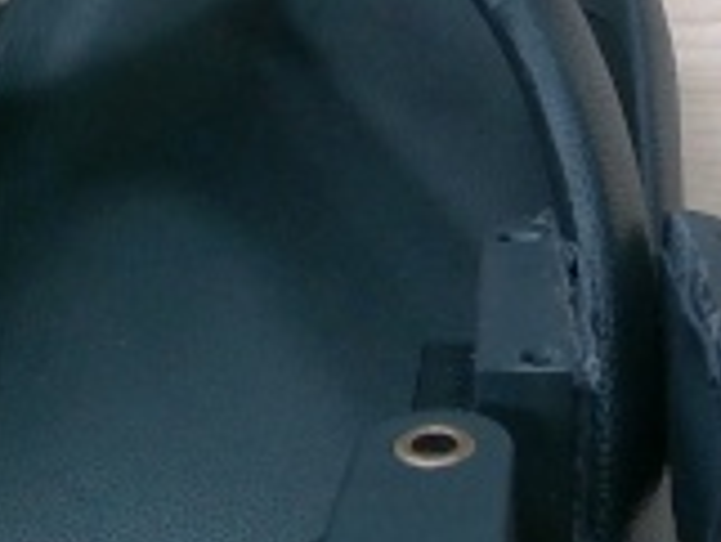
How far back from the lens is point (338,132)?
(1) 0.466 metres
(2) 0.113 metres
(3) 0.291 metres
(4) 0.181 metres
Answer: 4
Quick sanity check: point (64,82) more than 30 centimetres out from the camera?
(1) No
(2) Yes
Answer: 1
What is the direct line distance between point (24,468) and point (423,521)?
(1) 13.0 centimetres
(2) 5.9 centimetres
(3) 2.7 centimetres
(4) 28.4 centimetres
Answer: 1
